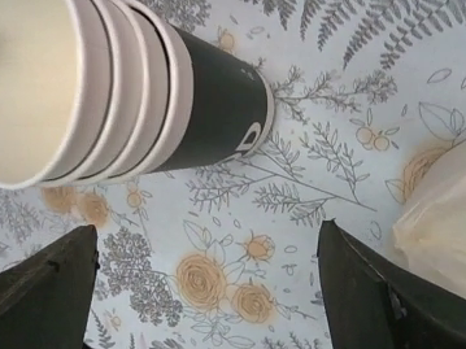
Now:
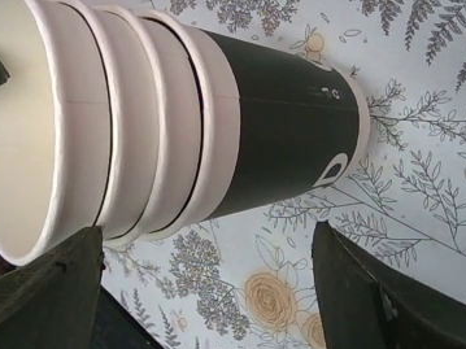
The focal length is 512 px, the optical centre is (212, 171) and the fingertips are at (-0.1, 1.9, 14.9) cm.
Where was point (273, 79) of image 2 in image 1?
[210, 60]
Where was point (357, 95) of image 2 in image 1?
[265, 81]
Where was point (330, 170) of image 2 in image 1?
[248, 137]
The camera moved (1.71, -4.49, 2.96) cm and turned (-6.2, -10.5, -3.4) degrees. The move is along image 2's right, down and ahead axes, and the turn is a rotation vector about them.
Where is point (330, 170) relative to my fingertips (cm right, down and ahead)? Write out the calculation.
Same point in image 1: (248, 137)
Lens distortion: small
Corrected for the turn = (248, 137) rotated by (6.2, 10.5, 3.4) degrees = (350, 84)
Shift in y = 84 − 170 = -86 px
Pixels from centre = 84 − 171 = -87 px
Depth = (focal length × move down − pixels from centre × move ahead) ÷ shift = (512 × (-4.49) − (-87) × 2.96) ÷ (-86) = (-2298.88 − (-257.52)) ÷ (-86) = -2041.36 ÷ (-86) = 23.7 cm
Right of the camera = (x − centre x) × depth ÷ focal length = (330 − 212) × 23.7 ÷ 512 = 5.5 cm
Down from the camera = (y − centre y) × depth ÷ focal length = (170 − 171) × 23.7 ÷ 512 = 0.0 cm
From the fingertips = (right, down, depth) − fingertips = (5.5, 0.0, 23.7) − (-0.1, 1.9, 14.9) = (5.6, -1.9, 8.8) cm
Between the fingers? no
